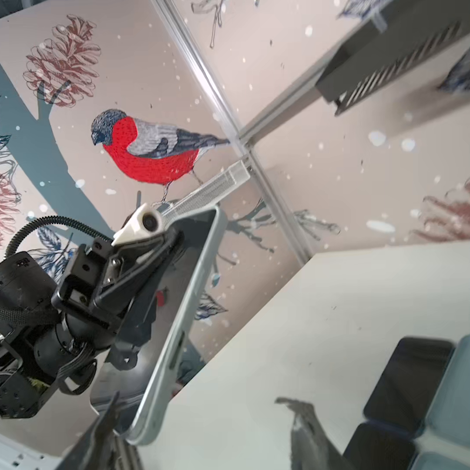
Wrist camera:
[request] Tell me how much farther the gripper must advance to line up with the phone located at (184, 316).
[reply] 79 mm more.
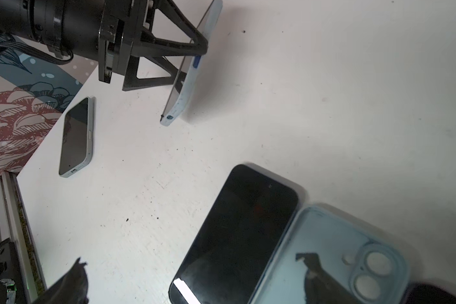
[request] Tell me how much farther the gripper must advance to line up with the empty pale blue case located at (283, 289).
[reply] 48 mm more.
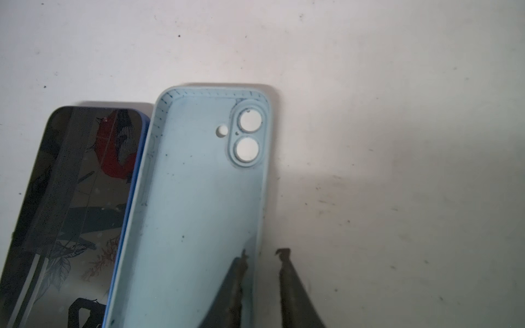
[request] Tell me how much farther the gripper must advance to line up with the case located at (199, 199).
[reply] 28 mm more.
